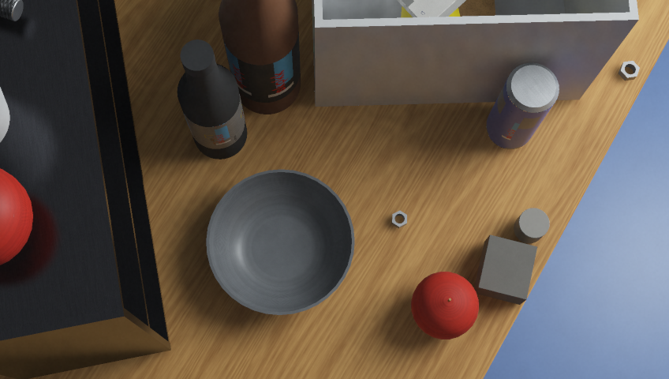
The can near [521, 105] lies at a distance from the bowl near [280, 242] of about 29.7 cm.
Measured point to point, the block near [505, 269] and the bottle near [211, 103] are 35.3 cm apart.
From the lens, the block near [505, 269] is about 106.6 cm away.
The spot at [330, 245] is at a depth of 109.3 cm.
